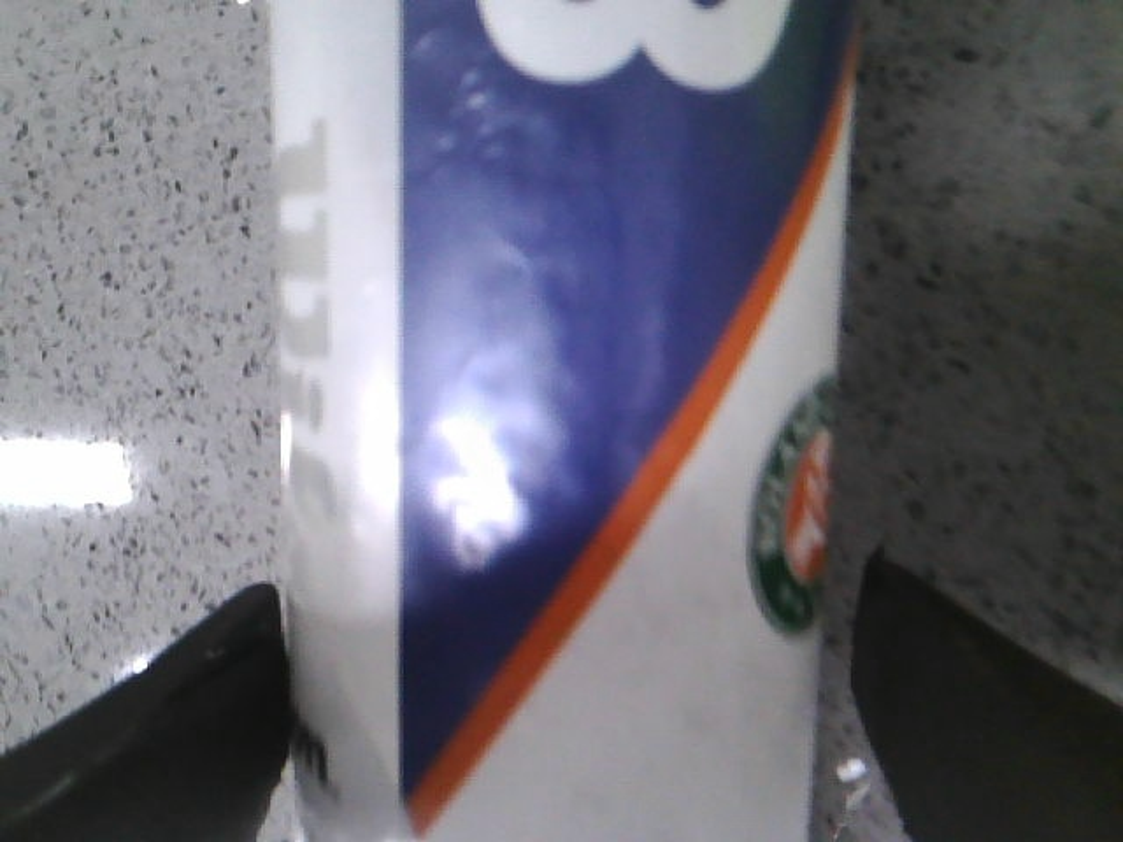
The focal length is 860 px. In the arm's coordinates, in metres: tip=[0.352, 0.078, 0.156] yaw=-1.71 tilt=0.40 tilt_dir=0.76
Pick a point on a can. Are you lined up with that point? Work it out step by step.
Can: pixel (564, 211)
Going straight down, the gripper lands at: (573, 636)
Offset right in the picture ≈ 0.012 m
Offset up in the picture ≈ 0.053 m
Picture right, in the arm's axes = (cos(yaw), sin(yaw)) = (cos(-1.71), sin(-1.71)) = (-0.139, -0.990)
Picture up, in the arm's axes = (-sin(yaw), cos(yaw)) = (0.990, -0.139)
Move = offset right × picture right + offset up × picture up = 0.012 × (-0.139, -0.990) + 0.053 × (0.990, -0.139) = (0.051, -0.019) m
New position = tip + move = (0.352, 0.078) + (0.051, -0.019) = (0.403, 0.059) m
Length of the move = √(0.051² + (-0.019)²) = 0.054 m
Lined up (within 0.02 m)? 0.054 ≥ 0.02, so no
